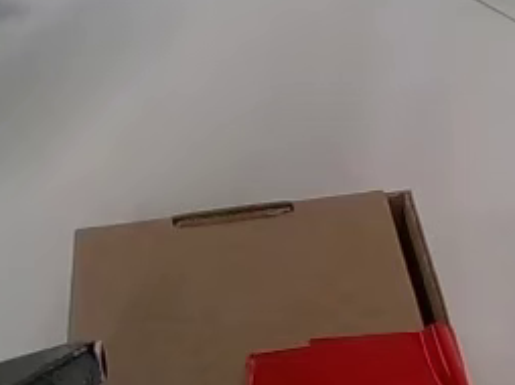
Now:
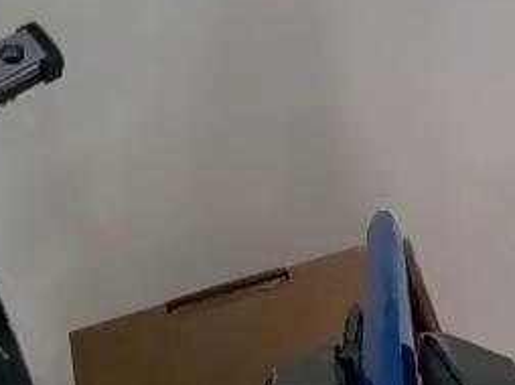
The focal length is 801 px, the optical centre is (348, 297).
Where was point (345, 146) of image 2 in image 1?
[357, 156]
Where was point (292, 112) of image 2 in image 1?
[312, 124]
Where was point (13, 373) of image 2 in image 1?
moved
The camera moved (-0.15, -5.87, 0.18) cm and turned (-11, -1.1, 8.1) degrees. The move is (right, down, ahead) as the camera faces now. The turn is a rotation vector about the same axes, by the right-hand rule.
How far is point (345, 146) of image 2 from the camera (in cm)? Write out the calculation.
Same point in image 1: (357, 156)
Lens distortion: small
Without the rotation = (357, 156) rotated by (11, 1.1, -8.1) degrees = (341, -11)
Shift in y = -11 - 146 = -157 px
Pixels from centre = -11 - 297 = -308 px
Depth = (focal length · move down - pixels from centre · move ahead) / shift = (801 · (-5.87) - (-308) · 0.18) / (-157) = (-4701.87 - (-55.44)) / (-157) = -4646.43 / (-157) = 29.6 cm
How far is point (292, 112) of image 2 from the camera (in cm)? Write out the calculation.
Same point in image 1: (312, 124)
Lens distortion: small
Without the rotation = (312, 124) rotated by (11, 1.1, -8.1) degrees = (289, -39)
Shift in y = -39 - 112 = -151 px
Pixels from centre = -39 - 297 = -336 px
Depth = (focal length · move down - pixels from centre · move ahead) / shift = (801 · (-5.87) - (-336) · 0.18) / (-151) = (-4701.87 - (-60.48)) / (-151) = -4641.39 / (-151) = 30.7 cm
